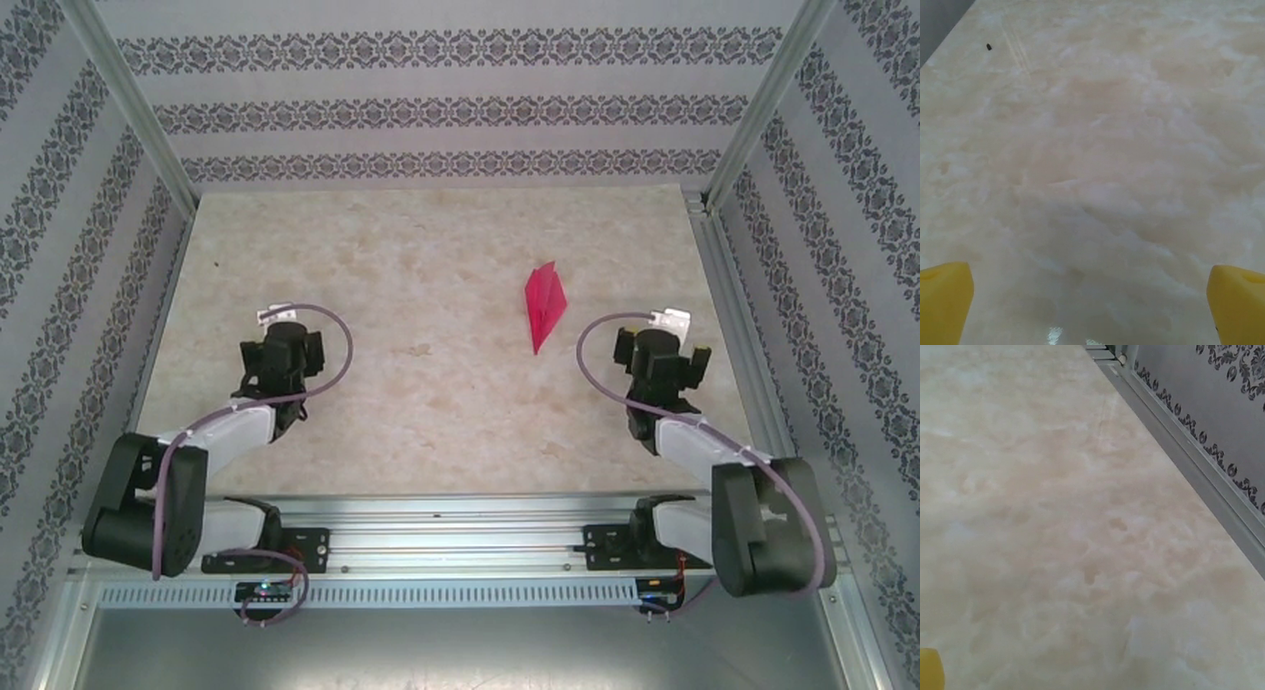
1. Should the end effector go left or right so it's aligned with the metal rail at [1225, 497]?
Right
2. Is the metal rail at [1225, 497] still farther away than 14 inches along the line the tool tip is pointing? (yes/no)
No
